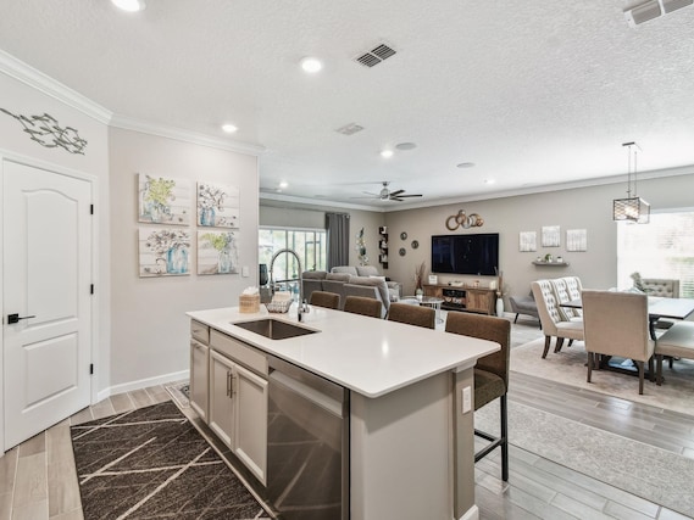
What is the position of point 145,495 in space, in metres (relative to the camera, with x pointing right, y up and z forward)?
(-1.19, -1.38, 1.98)

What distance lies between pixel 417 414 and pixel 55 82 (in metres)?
3.50

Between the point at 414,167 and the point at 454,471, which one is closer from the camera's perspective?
the point at 454,471

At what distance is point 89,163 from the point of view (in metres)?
3.03

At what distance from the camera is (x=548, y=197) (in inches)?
285

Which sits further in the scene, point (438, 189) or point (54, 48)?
point (438, 189)

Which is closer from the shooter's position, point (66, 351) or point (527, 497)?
point (527, 497)

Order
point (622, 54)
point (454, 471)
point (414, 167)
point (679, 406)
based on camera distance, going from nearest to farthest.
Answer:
point (454, 471) → point (622, 54) → point (679, 406) → point (414, 167)

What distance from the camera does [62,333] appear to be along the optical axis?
2.80 meters

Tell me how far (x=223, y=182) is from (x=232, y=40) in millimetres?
2052

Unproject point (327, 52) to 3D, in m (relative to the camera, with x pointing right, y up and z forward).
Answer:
(-0.14, 1.41, 2.34)

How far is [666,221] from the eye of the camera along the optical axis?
19.5 ft

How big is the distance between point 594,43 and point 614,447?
9.23 feet

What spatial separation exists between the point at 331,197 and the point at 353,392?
24.5ft

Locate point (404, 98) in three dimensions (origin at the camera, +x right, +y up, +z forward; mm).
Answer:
(496, 1427, 3065)

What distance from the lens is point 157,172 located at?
11.7ft

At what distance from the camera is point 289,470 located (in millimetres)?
1678

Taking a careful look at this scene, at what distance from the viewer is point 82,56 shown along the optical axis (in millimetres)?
2315

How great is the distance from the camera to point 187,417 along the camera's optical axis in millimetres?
2918

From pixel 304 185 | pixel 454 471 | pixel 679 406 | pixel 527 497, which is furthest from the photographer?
pixel 304 185

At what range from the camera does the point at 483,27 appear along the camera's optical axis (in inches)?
83.4

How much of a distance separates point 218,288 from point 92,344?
1338mm

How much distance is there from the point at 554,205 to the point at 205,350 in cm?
717
